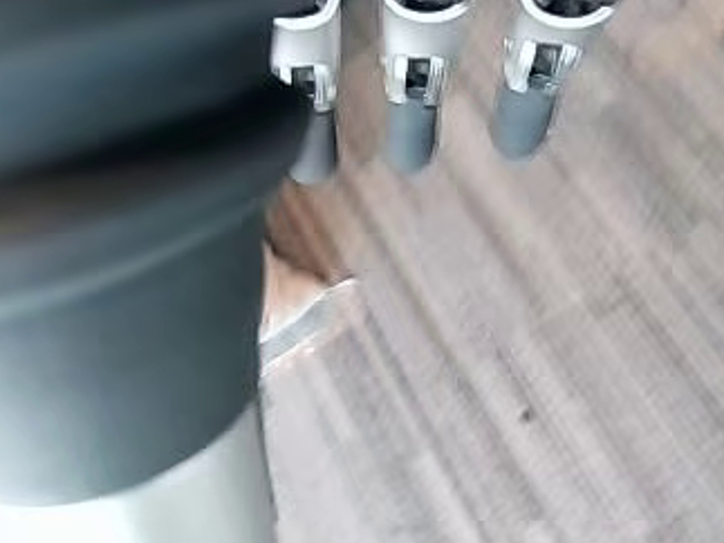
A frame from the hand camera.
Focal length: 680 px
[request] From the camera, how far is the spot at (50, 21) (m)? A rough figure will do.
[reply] Around 0.04m
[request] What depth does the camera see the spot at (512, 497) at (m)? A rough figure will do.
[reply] Around 0.62m
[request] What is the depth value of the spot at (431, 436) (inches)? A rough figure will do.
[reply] Around 26in
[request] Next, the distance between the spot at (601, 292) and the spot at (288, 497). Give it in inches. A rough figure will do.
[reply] Around 16in
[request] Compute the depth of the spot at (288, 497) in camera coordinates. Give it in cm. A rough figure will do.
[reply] Around 75cm
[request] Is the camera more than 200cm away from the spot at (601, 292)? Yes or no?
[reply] No
